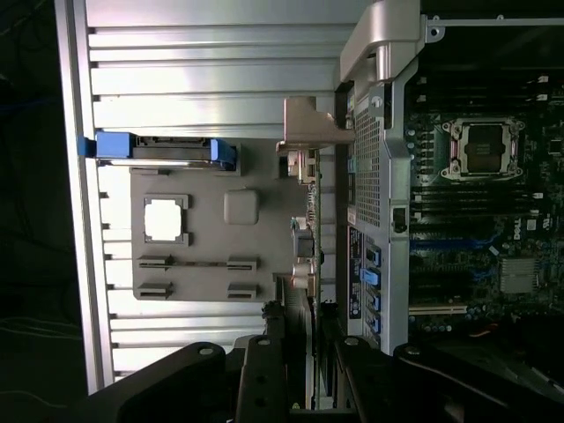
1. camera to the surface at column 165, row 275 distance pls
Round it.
About 0.44 metres.
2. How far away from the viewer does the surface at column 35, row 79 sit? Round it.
About 1.24 metres.
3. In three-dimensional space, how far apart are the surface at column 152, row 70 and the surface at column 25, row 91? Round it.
About 1.15 metres.
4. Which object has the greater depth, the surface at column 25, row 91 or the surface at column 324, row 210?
The surface at column 25, row 91.
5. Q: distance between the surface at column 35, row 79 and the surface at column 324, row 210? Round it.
About 1.32 metres.
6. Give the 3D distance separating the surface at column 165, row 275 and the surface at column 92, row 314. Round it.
About 0.12 metres.
